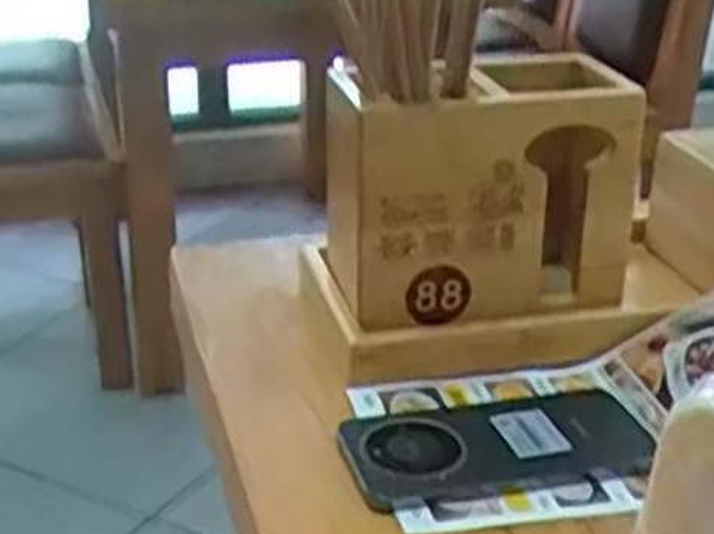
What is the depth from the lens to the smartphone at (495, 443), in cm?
61.0
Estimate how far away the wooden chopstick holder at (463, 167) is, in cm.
71.2
